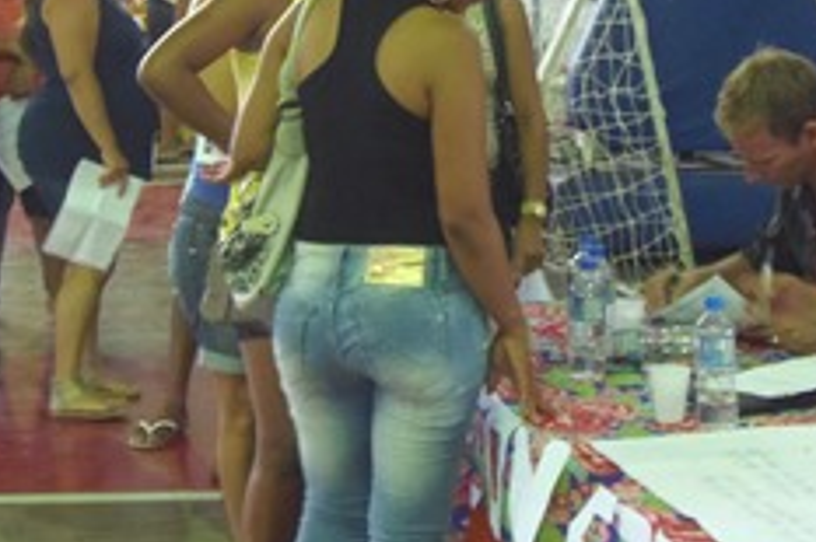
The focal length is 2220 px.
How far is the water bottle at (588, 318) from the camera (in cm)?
367.5
